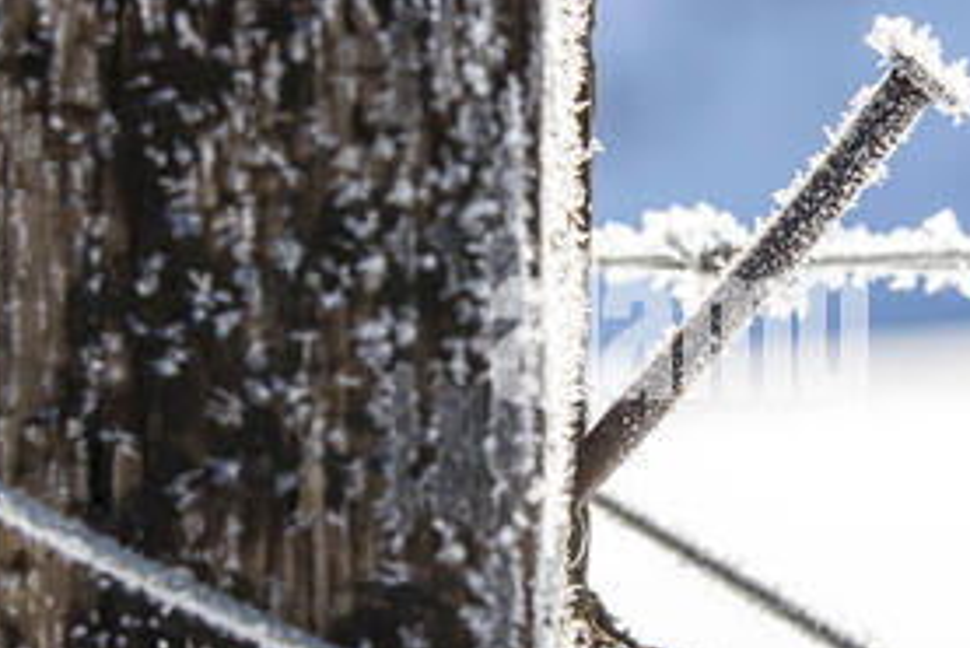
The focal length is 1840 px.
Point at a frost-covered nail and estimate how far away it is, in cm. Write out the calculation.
Pixel: (789, 232)
Edge pixels: (576, 495), (940, 47)
Size in pixels = √((940 − 576)² + (495 − 47)²) = 577 px
True size ≈ 5.7 cm
Depth = focal length × true size / size in pixels = 1840 × 5.7 / 577 = 18.2 cm
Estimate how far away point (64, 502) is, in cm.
16.7
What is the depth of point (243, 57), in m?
0.164
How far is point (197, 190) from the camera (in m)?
0.165
